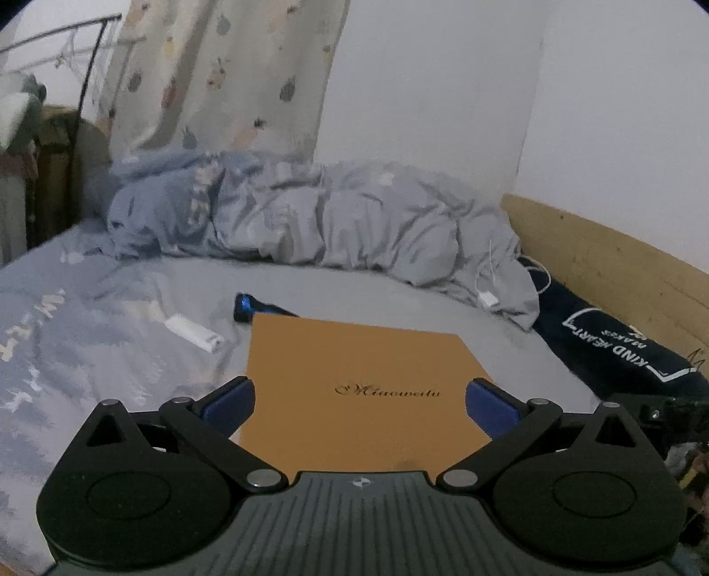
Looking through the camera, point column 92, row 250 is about 66.8 centimetres away.
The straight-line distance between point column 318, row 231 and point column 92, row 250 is 67.7 centimetres.
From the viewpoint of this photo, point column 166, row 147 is 112.6 centimetres away.
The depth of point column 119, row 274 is 60.7 centimetres.
